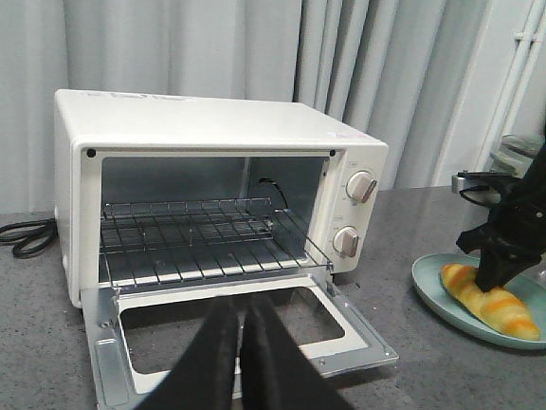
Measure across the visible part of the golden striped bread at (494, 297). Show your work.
Real span ≈ 4.8 cm
Edges: (480, 318), (502, 287)
Apparent span = √((502 - 480)² + (318 - 287)²) = 38 px
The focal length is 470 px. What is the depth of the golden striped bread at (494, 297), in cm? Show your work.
Distance from the camera = focal length × real span / apparent span = 470 × 4.8 / 38 = 59.4 cm
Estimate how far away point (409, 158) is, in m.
1.021
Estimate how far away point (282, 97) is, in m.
0.819
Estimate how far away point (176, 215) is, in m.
0.670
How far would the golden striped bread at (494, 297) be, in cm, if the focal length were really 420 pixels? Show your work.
Distance from the camera = focal length × real span / apparent span = 420 × 4.8 / 38 = 53.1 cm
